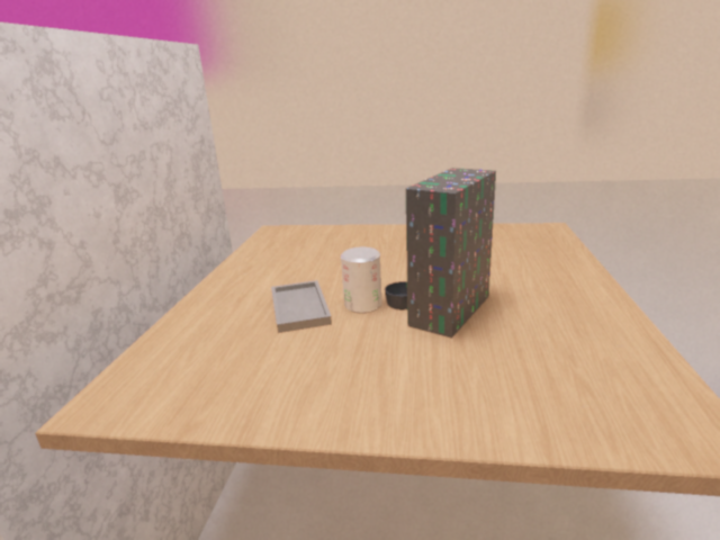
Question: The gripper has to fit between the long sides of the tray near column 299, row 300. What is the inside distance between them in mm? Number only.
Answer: 84

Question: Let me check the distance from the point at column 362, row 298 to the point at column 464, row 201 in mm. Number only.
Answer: 267

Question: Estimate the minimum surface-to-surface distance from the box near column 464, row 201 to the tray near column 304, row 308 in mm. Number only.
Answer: 138

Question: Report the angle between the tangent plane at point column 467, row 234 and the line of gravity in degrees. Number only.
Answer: 0

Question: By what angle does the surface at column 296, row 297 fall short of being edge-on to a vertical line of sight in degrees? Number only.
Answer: 90

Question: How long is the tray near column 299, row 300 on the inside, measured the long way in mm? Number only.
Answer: 155

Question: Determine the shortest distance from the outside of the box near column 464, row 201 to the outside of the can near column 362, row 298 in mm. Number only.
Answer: 79

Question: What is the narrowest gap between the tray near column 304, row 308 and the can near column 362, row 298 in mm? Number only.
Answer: 36

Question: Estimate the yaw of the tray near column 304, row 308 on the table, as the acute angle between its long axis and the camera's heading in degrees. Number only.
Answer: 12

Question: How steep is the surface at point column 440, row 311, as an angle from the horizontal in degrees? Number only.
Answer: 90

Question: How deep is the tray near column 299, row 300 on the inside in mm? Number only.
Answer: 11

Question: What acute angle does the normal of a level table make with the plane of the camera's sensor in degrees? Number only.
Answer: 22

